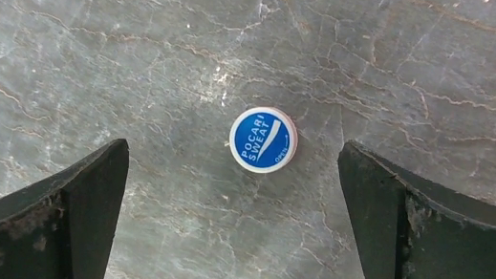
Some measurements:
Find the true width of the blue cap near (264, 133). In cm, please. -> 3.0 centimetres
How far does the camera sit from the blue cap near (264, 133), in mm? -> 165 millimetres
